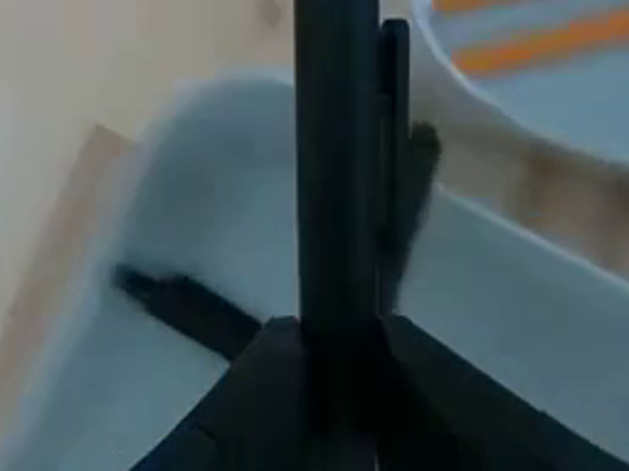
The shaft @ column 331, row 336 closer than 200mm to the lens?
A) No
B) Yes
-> B
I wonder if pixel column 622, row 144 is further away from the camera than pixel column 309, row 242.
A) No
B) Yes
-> B
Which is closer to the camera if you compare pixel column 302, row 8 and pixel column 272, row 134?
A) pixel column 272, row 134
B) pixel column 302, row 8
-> B
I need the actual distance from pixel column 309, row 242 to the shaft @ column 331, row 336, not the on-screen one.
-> 12mm
